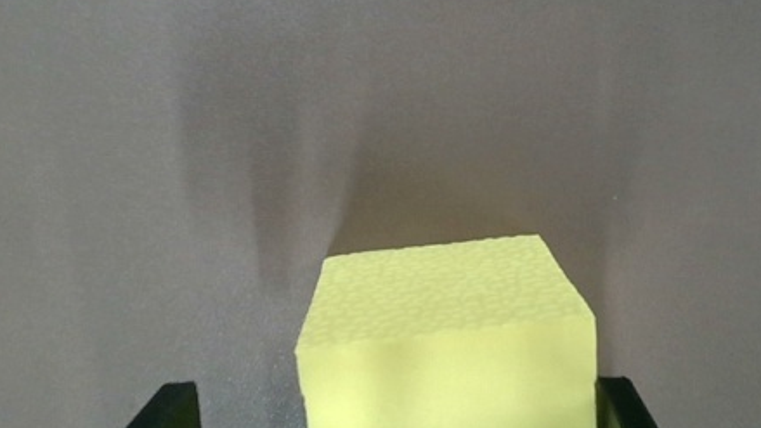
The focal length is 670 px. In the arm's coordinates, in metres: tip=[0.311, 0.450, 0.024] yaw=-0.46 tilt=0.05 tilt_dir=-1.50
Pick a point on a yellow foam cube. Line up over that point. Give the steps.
Yellow foam cube: at (448, 356)
Where the gripper would land: (398, 390)
Offset right in the picture: about 0.011 m
Offset up in the picture: about 0.025 m
Picture right, in the arm's axes = (cos(yaw), sin(yaw)) = (cos(-0.46), sin(-0.46)) = (0.896, -0.444)
Picture up, in the arm's axes = (-sin(yaw), cos(yaw)) = (0.444, 0.896)
Move = offset right * picture right + offset up * picture up = 0.011 * (0.896, -0.444) + 0.025 * (0.444, 0.896) = (0.021, 0.018) m
Goal = tip + move = (0.311, 0.450) + (0.021, 0.018) = (0.332, 0.468) m
Length of the move = sqrt(0.021^2 + 0.018^2) = 0.028 m
Lined up before moving (within 0.02 m)? 0.028 >= 0.02, so no
